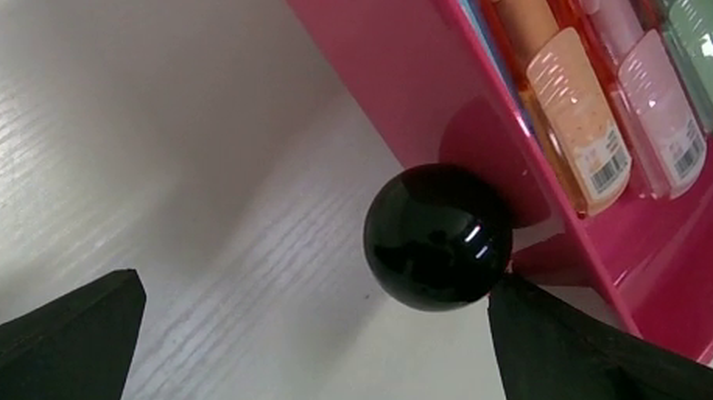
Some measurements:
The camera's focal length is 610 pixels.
The separation between the fingertips and the round black knob measures 5 centimetres.
With respect to the fingers, the magenta drawer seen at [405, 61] is located on the right.
